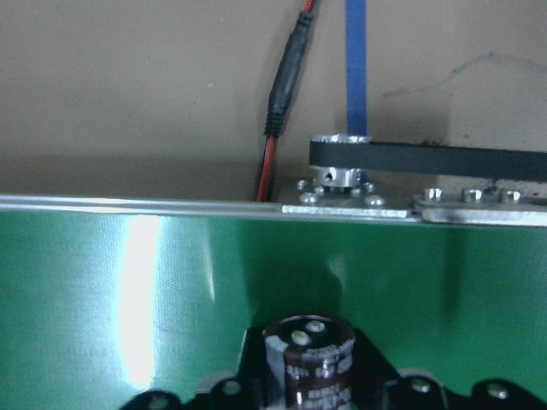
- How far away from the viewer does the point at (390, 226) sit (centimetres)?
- About 14 centimetres
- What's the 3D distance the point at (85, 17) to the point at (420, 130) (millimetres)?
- About 180 millimetres
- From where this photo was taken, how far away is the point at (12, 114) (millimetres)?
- About 209 millimetres
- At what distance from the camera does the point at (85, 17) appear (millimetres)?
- About 198 millimetres
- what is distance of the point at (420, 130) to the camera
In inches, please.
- About 8 inches
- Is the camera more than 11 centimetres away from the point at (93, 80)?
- Yes
